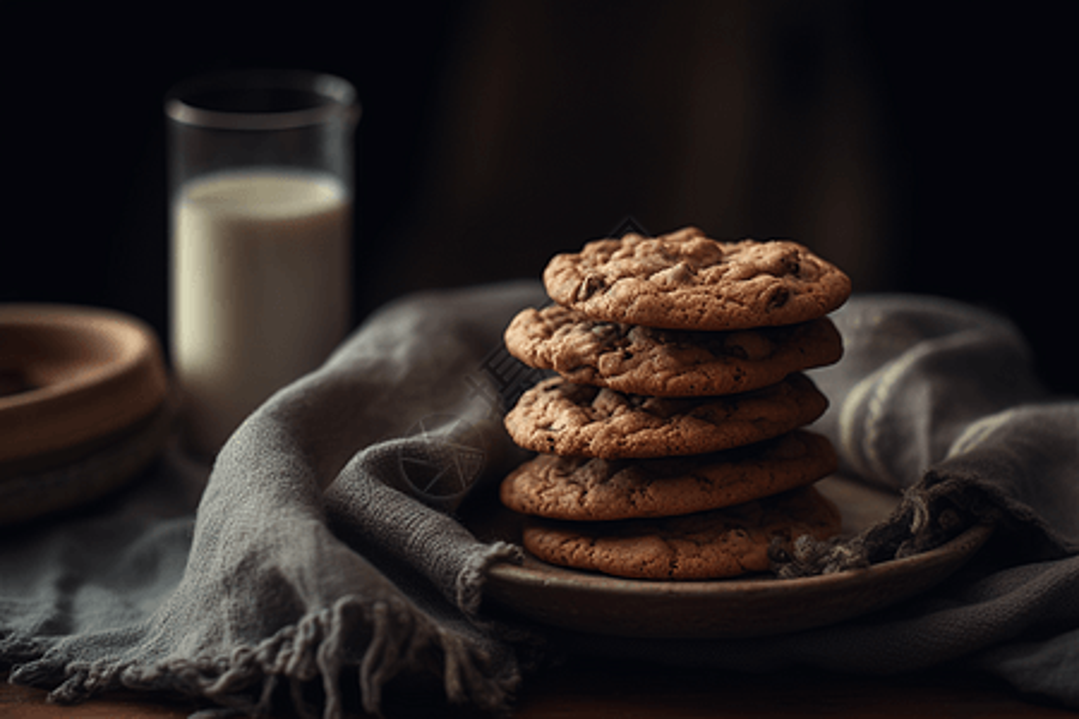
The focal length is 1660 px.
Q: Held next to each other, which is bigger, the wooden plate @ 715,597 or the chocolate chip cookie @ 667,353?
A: wooden plate
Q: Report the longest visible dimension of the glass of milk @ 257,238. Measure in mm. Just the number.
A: 139
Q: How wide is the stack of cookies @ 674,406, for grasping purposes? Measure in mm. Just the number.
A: 91
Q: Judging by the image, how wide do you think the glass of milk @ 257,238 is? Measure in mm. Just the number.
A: 64
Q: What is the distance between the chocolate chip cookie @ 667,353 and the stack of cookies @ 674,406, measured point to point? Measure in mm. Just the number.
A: 15
